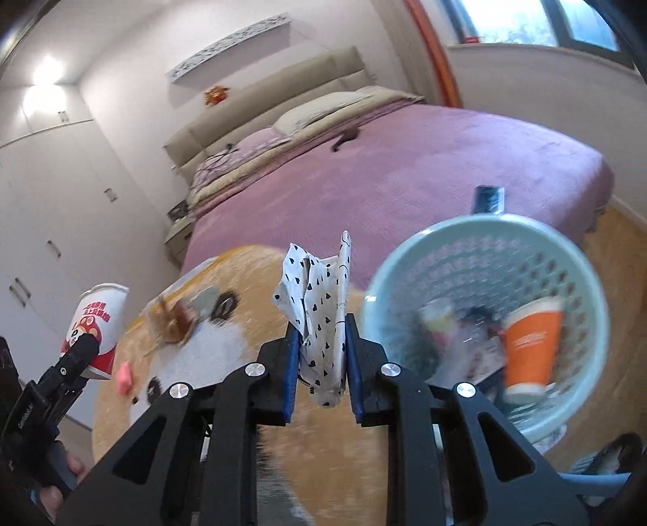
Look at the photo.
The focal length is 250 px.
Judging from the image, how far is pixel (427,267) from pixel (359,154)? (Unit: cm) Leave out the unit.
91.5

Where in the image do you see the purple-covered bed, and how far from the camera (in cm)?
(404,170), 78.7 cm

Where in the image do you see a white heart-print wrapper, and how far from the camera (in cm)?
(320,308), 11.3 cm

